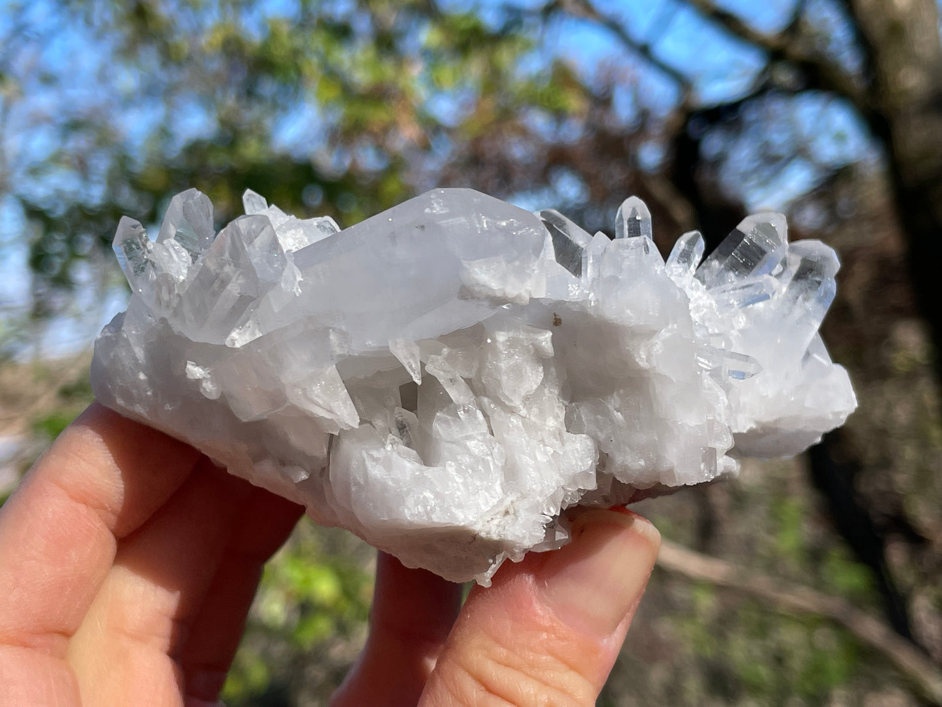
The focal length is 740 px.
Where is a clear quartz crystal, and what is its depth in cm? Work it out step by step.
Location: (471, 359)
Edges: (98, 353), (844, 370)
Span in the image = sqrt((844 - 98)^2 + (370 - 353)^2) = 746 px
Real span: about 8.9 cm
Distance = focal length * real span / span in the image = 740 * 8.9 / 746 = 8.8 cm
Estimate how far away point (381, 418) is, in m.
0.090
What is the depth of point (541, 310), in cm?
8.8
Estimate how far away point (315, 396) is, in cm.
8.3
